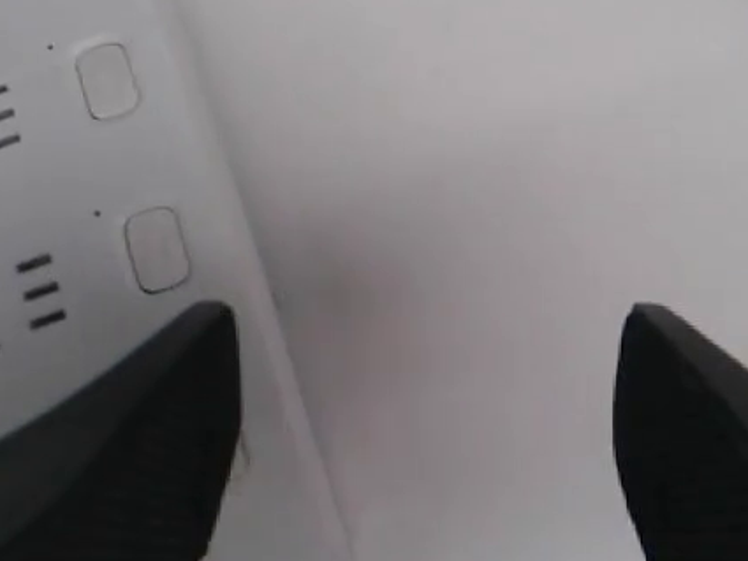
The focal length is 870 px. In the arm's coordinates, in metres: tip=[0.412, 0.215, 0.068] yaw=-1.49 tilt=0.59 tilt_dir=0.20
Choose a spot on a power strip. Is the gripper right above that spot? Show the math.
Power strip: pixel (62, 208)
Where the gripper would land: (441, 395)
Offset right in the picture ≈ -0.082 m
Offset up in the picture ≈ 0.039 m
Picture right, in the arm's axes = (cos(yaw), sin(yaw)) = (cos(-1.49), sin(-1.49)) = (0.081, -0.997)
Picture up, in the arm's axes = (-sin(yaw), cos(yaw)) = (0.997, 0.081)
Move = offset right * picture right + offset up * picture up = -0.082 * (0.081, -0.997) + 0.039 * (0.997, 0.081) = (0.032, 0.085) m
Goal = tip + move = (0.412, 0.215) + (0.032, 0.085) = (0.444, 0.300) m
Length of the move = sqrt(0.032^2 + 0.085^2) = 0.091 m
Lined up (within 0.02 m)? 0.091 >= 0.02, so no
